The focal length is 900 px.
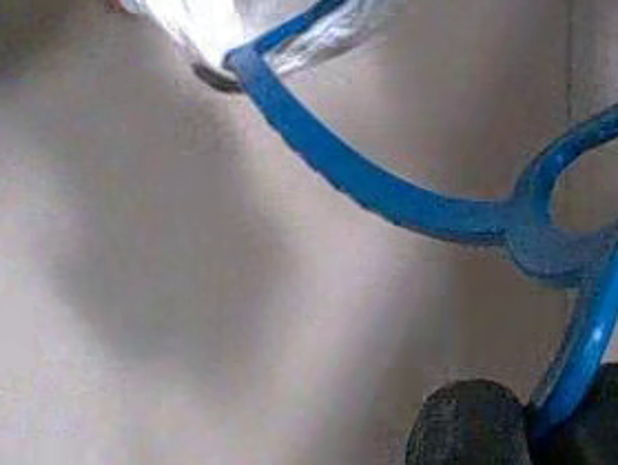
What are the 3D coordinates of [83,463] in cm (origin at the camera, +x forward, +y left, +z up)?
(69.7, 16.8, -17.5)

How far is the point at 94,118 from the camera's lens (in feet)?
2.274

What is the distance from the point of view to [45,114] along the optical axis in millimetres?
680

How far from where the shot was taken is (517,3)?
88.4cm

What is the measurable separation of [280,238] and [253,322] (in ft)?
0.238

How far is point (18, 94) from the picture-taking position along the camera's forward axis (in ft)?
2.205

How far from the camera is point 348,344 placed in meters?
0.795

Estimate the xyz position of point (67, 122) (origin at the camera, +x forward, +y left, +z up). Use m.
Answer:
(0.685, 0.168, 0.076)

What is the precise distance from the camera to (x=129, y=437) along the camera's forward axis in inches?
27.98

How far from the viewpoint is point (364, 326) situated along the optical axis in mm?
801

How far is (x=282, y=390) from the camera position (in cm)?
76.7

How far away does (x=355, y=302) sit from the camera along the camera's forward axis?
0.796 metres

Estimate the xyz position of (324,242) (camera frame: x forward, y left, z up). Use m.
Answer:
(0.778, -0.014, -0.009)
